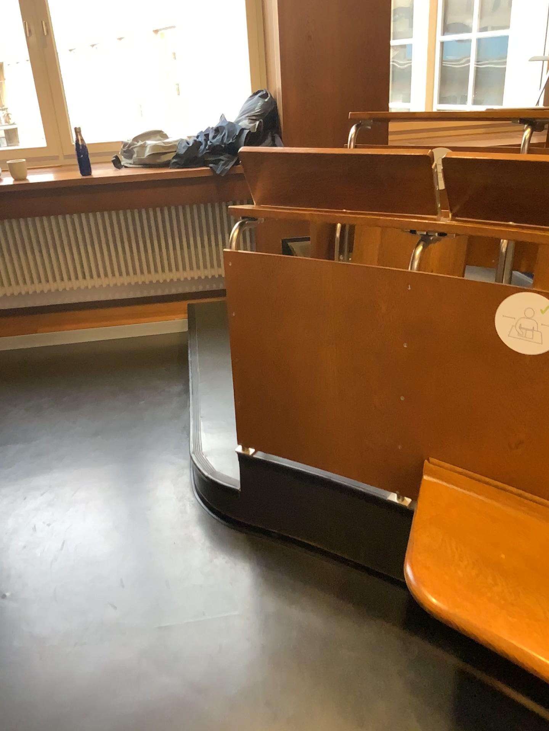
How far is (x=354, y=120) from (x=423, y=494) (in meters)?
2.50

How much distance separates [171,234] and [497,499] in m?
2.94

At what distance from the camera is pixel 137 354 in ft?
11.6

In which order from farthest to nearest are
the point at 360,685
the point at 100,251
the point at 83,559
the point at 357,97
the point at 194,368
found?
the point at 100,251, the point at 357,97, the point at 194,368, the point at 83,559, the point at 360,685

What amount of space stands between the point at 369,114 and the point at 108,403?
6.93ft

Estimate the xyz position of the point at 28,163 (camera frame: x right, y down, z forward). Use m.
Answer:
(-1.51, -1.20, 3.76)

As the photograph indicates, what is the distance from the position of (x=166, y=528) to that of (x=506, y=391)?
1306mm

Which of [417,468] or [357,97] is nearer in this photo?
[417,468]

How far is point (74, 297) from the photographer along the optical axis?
3951 millimetres

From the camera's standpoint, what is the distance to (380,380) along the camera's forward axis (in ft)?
5.18

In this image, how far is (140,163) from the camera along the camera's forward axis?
3.66 metres

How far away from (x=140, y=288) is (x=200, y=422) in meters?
1.81

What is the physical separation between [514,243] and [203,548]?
54.8 inches

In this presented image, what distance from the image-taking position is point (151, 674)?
1.63 meters

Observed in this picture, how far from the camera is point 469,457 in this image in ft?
4.94

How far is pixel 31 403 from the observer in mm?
3068

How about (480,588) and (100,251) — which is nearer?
(480,588)

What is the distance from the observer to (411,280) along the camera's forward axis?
1.42m

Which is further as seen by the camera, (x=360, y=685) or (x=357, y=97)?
(x=357, y=97)

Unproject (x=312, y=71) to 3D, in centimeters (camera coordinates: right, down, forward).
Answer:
(21, -154, 327)

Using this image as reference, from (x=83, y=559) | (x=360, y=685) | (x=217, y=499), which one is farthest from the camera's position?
(x=217, y=499)

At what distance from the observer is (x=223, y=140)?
348cm

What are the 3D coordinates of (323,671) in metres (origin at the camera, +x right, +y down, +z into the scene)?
(0.13, 0.83, 1.61)
